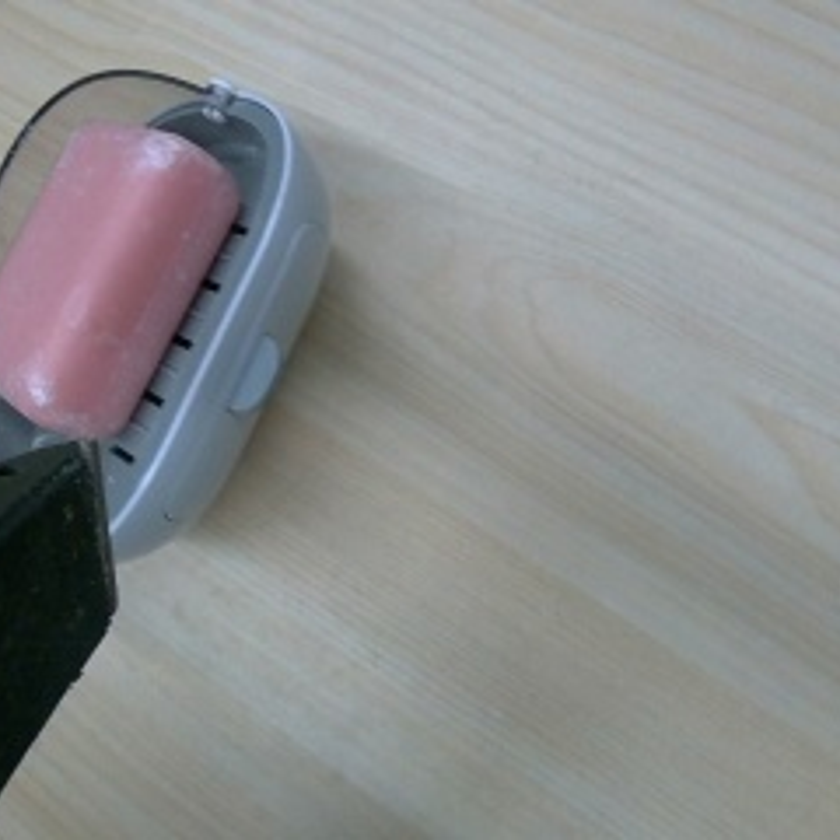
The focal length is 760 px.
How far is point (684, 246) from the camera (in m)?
0.224
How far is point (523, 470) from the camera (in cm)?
22.1
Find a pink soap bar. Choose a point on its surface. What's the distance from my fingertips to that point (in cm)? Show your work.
Where the fingertips would meet: at (471, 463), depth ≈ 11.2 cm
Pink soap bar: at (127, 225), depth ≈ 18.0 cm
Ahead = object depth - fingertip depth = 18.0 - 11.2 = 6.8 cm
Right of the fingertips ≈ -7.6 cm
Down from the fingertips ≈ -5.2 cm
Total distance = √(ahead² + right² + down²) = √(6.8² + (-7.6)² + (-5.2)²) = 11.4 cm
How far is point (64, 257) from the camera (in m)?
0.182
